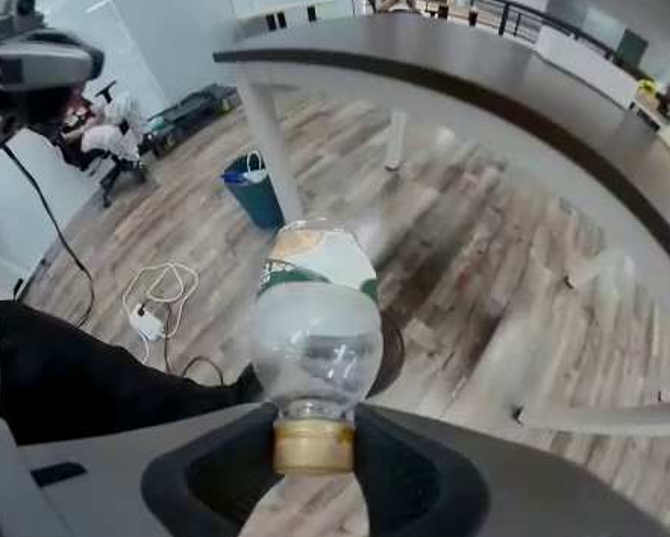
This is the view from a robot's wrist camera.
- closest to lens, the surface at (152, 290) or the surface at (303, 120): the surface at (152, 290)
- closest to lens, the surface at (499, 325) or the surface at (296, 419): the surface at (296, 419)
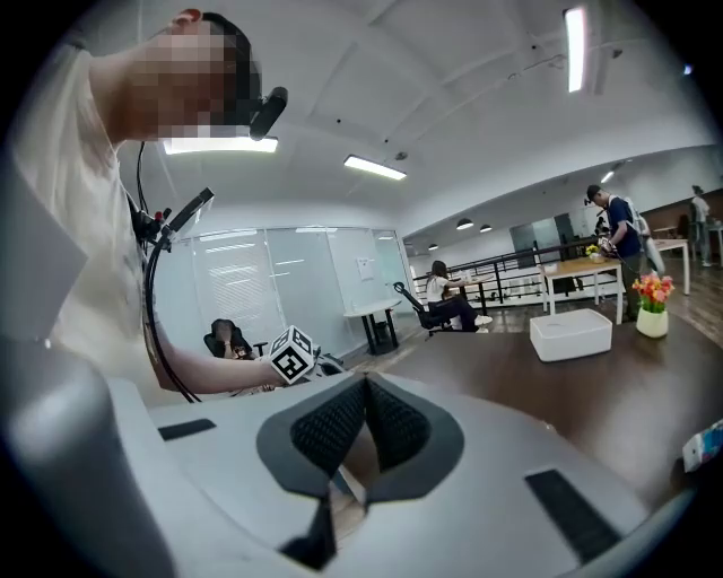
- closest to lens, the surface at (298, 149) or the surface at (404, 313): the surface at (298, 149)
- closest to lens, the surface at (316, 274) or the surface at (430, 309): the surface at (430, 309)
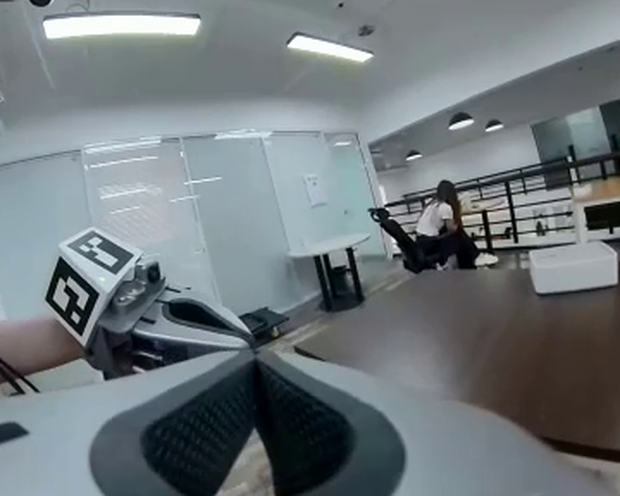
- closest to lens, the surface at (317, 179) or the surface at (33, 169): the surface at (33, 169)
- closest to lens, the surface at (321, 338) or the surface at (35, 83): the surface at (321, 338)
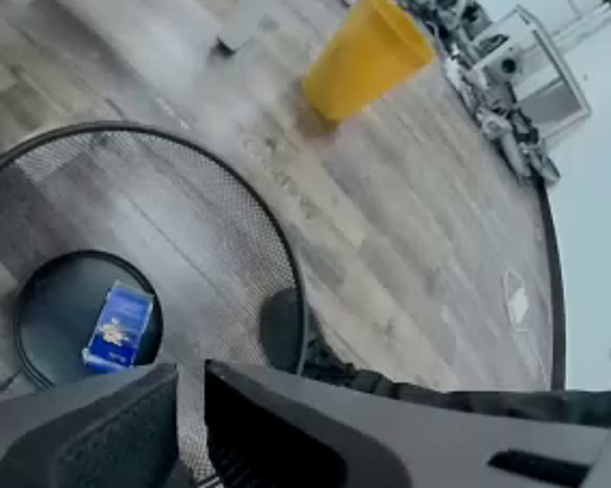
- closest to lens, the surface at (448, 52) or the surface at (222, 263): the surface at (222, 263)
- closest to lens, the surface at (158, 164) or the surface at (330, 7): the surface at (158, 164)
